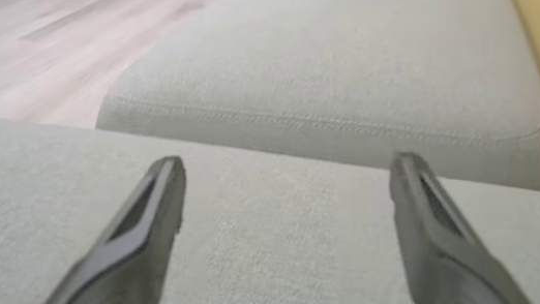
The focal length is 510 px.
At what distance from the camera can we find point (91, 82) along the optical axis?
1500 mm

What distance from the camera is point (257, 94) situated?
0.594 m

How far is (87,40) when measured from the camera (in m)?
1.813

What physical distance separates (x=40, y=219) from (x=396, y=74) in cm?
41.3

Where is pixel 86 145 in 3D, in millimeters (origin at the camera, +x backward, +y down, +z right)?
(-462, -6, -166)

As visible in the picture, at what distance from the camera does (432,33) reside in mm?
687

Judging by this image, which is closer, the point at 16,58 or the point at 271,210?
the point at 271,210

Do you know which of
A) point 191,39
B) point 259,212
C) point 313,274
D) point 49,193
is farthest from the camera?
point 191,39

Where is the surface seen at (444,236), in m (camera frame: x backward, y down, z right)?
(-0.085, 0.014, 0.029)

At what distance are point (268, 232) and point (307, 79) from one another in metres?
0.307

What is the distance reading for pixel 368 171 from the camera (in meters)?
0.402

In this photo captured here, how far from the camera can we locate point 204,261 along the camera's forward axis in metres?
0.310

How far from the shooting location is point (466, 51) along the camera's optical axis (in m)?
0.649

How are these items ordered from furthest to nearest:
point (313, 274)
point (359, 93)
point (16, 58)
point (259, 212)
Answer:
point (16, 58), point (359, 93), point (259, 212), point (313, 274)

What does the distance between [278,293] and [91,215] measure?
0.493 feet

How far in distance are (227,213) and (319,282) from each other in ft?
0.296

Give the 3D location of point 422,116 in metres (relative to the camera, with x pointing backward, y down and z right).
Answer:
(-0.543, -0.039, 0.164)

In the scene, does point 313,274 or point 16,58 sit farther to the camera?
point 16,58

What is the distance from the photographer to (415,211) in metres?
0.091

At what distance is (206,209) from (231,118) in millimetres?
242

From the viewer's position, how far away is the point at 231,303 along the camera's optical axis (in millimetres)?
280

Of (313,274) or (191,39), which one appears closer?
(313,274)

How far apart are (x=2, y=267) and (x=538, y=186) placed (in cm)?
49.2
